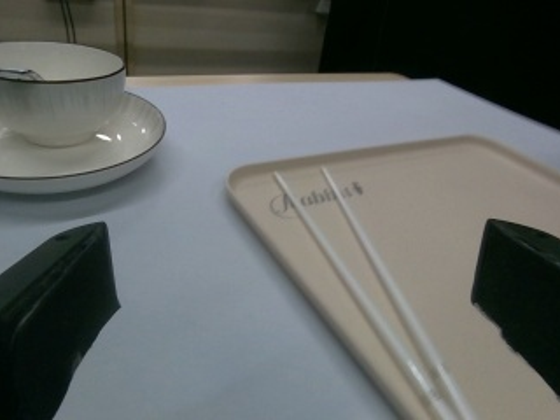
more distant: point column 84, row 105 or point column 413, row 160: point column 413, row 160
more distant: point column 385, row 60 or point column 378, row 154: point column 385, row 60
more distant: point column 338, row 160 or point column 56, row 335: point column 338, row 160
direct distance point column 91, row 149–point column 385, row 60: 114 centimeters
point column 338, row 160 → point column 56, row 335 length: 34 centimeters
camera range to point column 91, row 149: 31 centimeters
range point column 413, row 160 to point column 378, row 154: 4 centimeters
